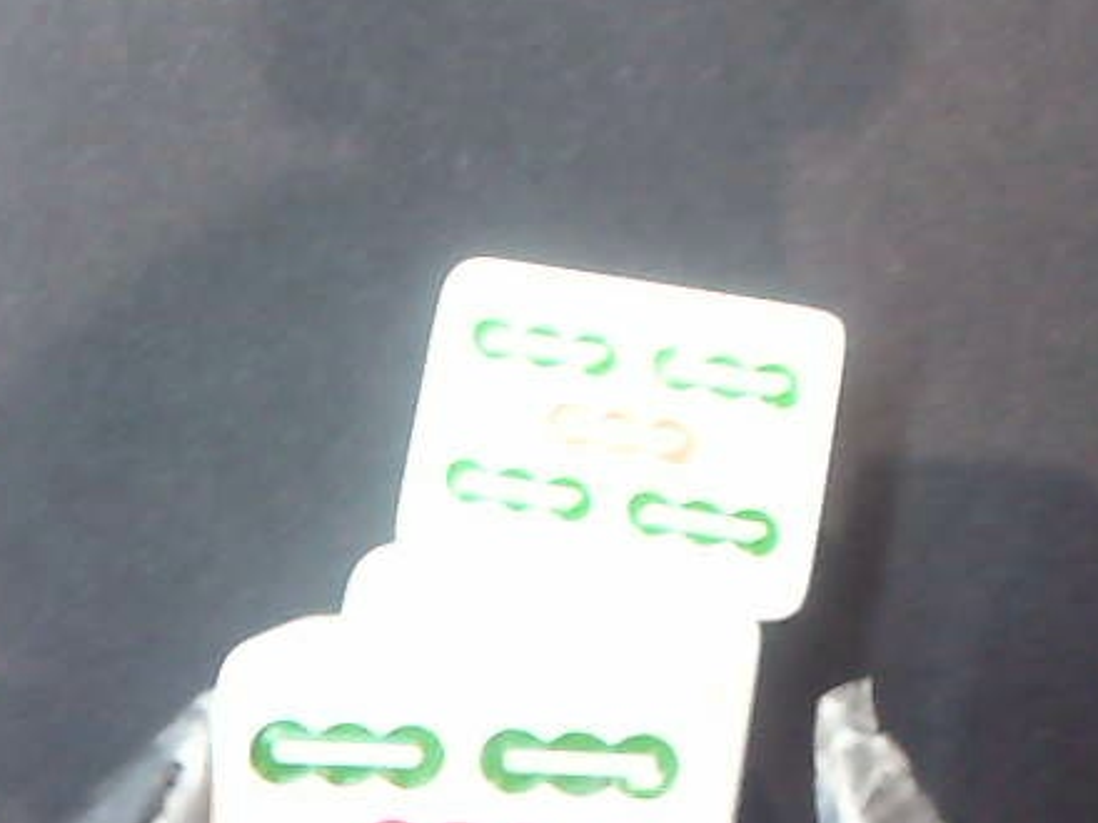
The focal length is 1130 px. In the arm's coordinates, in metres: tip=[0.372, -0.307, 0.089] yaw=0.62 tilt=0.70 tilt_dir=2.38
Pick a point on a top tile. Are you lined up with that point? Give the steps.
Top tile: at (485, 764)
Where the gripper would land if lowered straight down: (519, 758)
Gap right in the image: about -0.003 m
Gap up in the image: about 0.000 m
Image right, in the arm's axes = (cos(yaw), sin(yaw)) = (cos(0.62), sin(0.62)) = (0.814, 0.581)
Image up, in the arm's axes = (-sin(yaw), cos(yaw)) = (-0.581, 0.814)
Move = gap right * image right + gap up * image up = -0.003 * (0.814, 0.581) + 0.000 * (-0.581, 0.814) = (-0.002, -0.002) m
New position = tip + move = (0.372, -0.307) + (-0.002, -0.002) = (0.370, -0.309) m
Length of the move = sqrt((-0.002)^2 + (-0.002)^2) = 0.003 m
Lined up (within 0.02 m)? 0.003 < 0.02, so yes
